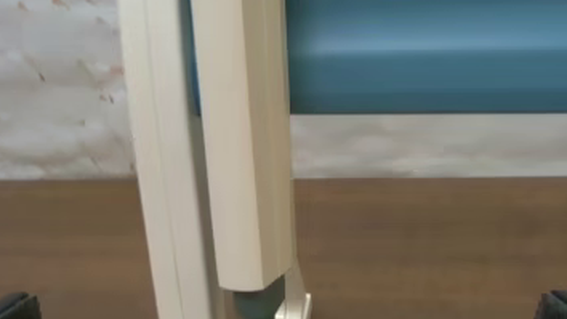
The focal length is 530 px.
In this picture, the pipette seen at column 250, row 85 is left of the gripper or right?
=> left
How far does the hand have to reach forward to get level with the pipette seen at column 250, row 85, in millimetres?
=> 50 mm
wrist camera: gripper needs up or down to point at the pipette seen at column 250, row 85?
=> up
